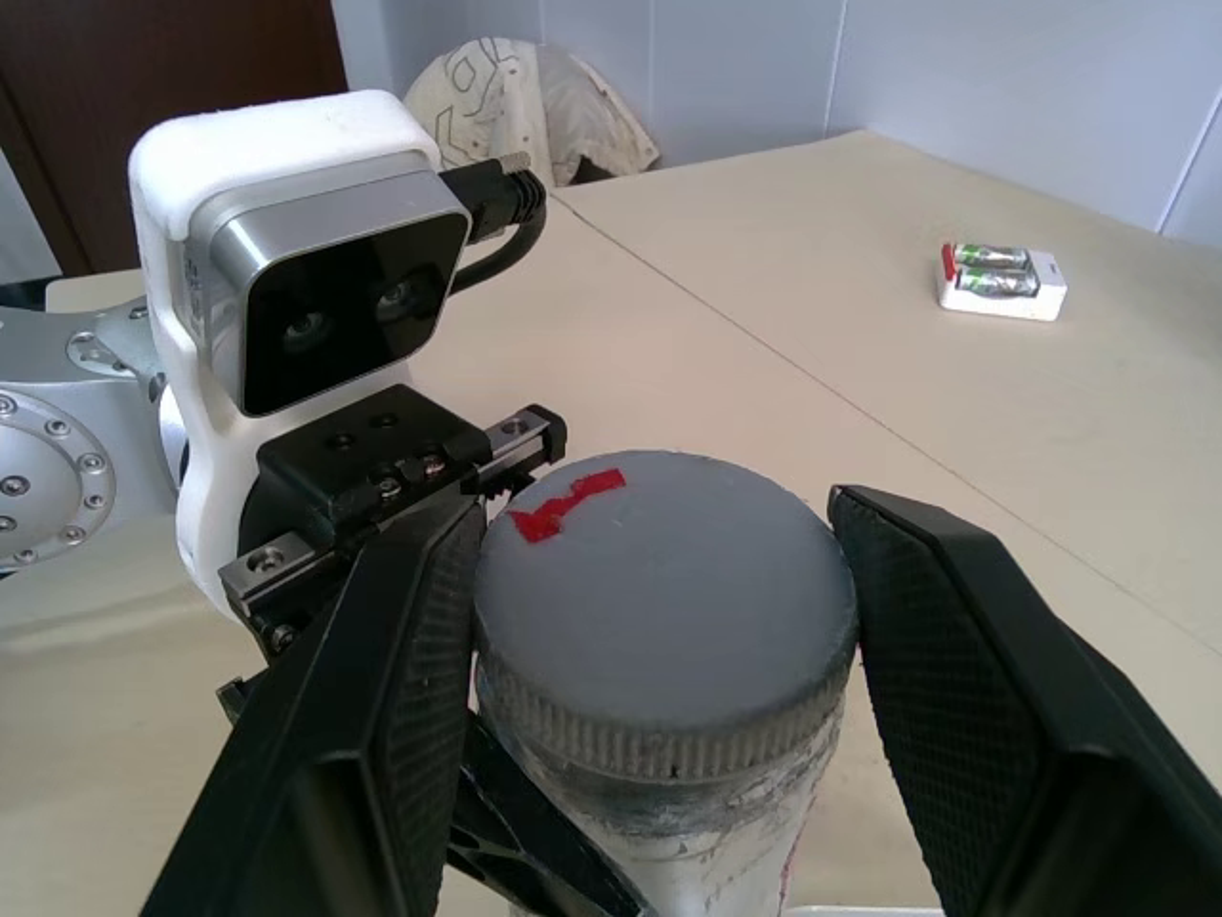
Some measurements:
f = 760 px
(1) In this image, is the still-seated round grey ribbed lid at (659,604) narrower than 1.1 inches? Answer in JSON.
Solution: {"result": false}
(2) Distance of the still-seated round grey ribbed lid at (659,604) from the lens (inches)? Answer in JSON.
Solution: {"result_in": 3.5}
